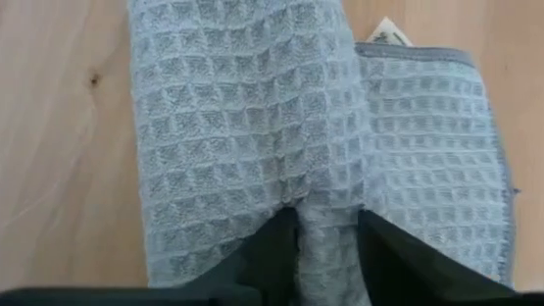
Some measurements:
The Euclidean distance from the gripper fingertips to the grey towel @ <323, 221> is 0.8 cm.
